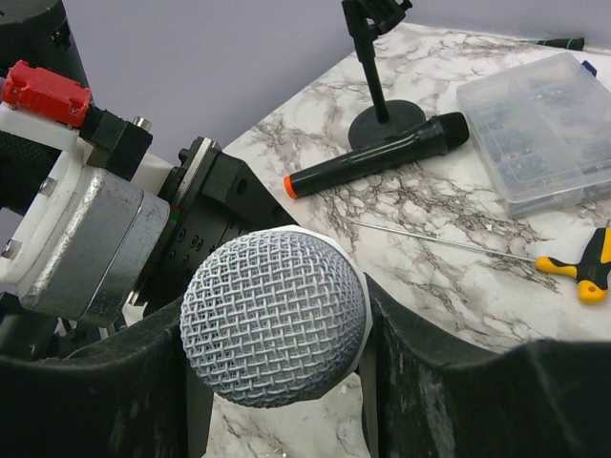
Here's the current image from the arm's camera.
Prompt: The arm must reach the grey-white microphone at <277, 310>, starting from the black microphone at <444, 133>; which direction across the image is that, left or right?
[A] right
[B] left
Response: B

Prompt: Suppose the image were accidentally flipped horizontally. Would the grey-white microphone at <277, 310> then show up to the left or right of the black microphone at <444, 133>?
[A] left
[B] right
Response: B

